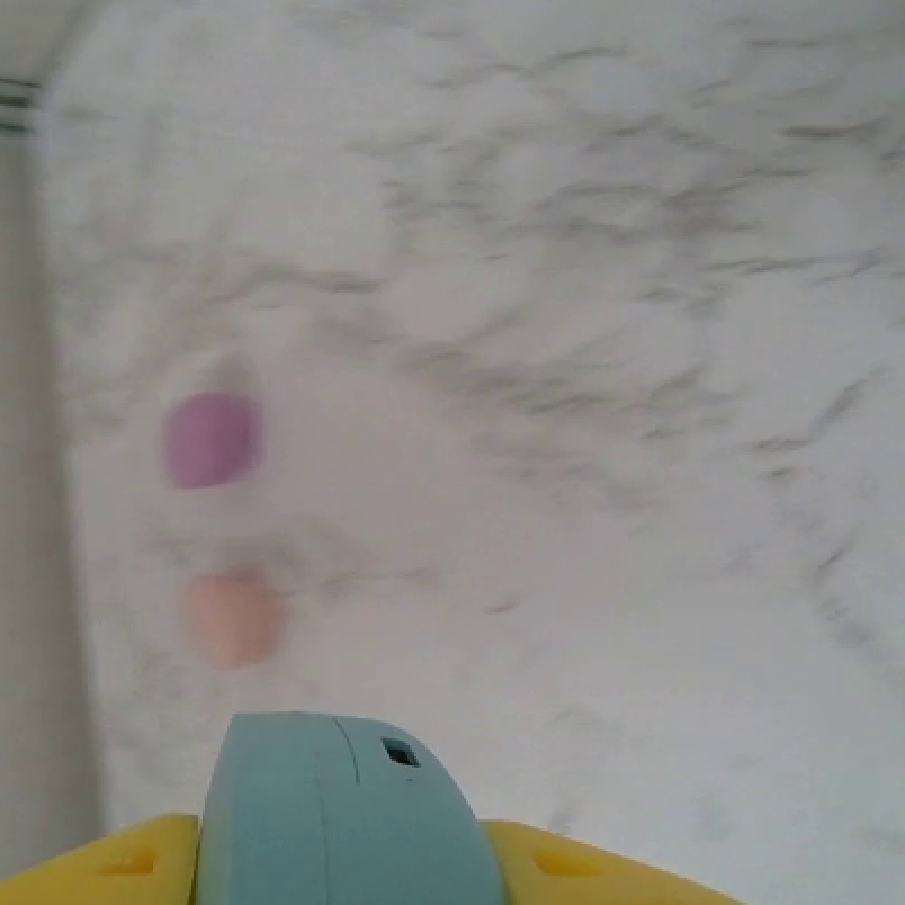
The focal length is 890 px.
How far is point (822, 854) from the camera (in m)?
0.210
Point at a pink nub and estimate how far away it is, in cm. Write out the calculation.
Location: (212, 428)
Edges: (211, 395), (211, 485)
Size in the image = 485 - 395 = 90 px
Real size ≈ 4.2 cm
Distance = focal length * real size / size in the image = 890 * 4.2 / 90 = 41.5 cm
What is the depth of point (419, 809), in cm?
7.9
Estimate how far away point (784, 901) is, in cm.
21.9
